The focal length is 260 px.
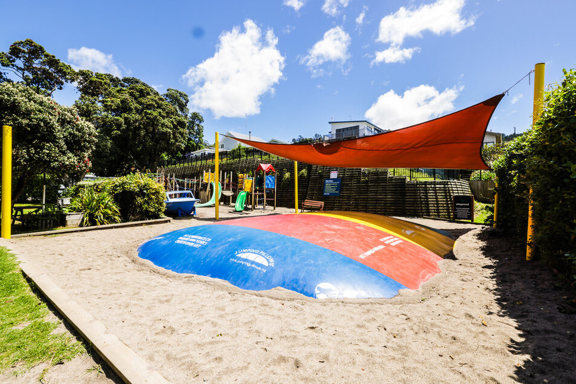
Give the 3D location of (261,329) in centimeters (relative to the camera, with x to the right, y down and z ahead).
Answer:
(-26, 133, 252)

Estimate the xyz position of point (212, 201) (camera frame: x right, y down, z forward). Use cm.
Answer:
(-448, 57, 1535)

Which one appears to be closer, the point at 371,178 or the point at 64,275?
the point at 64,275

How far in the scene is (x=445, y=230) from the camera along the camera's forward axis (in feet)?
25.9

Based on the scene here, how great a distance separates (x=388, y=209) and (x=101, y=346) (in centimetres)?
1192

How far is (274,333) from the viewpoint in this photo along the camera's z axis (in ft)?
8.02

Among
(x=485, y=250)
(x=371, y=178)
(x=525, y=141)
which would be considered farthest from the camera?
(x=371, y=178)

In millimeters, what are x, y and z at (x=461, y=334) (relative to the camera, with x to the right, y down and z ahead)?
(1637, 1343, 2439)

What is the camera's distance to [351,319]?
2727 millimetres

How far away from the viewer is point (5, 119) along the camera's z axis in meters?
5.94

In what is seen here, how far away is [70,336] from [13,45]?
37.4 metres

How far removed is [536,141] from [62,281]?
23.2 ft

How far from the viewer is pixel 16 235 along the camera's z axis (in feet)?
21.2

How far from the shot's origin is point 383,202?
12.4 m

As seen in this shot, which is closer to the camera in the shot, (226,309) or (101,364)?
(101,364)

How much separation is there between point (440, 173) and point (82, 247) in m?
16.2

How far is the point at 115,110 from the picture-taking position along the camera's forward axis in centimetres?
2305

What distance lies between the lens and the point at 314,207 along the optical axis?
13.2 m

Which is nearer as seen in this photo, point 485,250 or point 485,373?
point 485,373

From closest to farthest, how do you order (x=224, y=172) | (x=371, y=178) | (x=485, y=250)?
(x=485, y=250)
(x=371, y=178)
(x=224, y=172)

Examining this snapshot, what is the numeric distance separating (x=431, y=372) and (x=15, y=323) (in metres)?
3.67

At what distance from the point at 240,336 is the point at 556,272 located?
4158mm

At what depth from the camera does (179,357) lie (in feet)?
6.78
